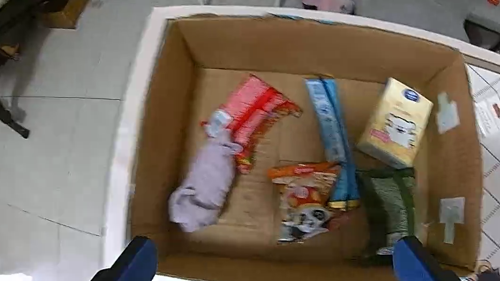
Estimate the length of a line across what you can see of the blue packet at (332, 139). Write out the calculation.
Real span ~ 16.8 cm
Opposite edges: (321, 78), (345, 210)
Span in pixels = sqrt((345 - 321)**2 + (210 - 78)**2) = 134 px
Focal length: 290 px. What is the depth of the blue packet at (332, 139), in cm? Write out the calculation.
Distance from the camera = focal length * real span / span in pixels = 290 * 16.8 / 134 = 36.4 cm
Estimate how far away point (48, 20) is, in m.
1.167
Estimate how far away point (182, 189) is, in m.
0.291
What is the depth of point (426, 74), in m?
0.338
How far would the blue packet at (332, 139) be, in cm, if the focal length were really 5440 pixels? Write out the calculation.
Distance from the camera = focal length * real span / span in pixels = 5440 * 16.8 / 134 = 682.0 cm
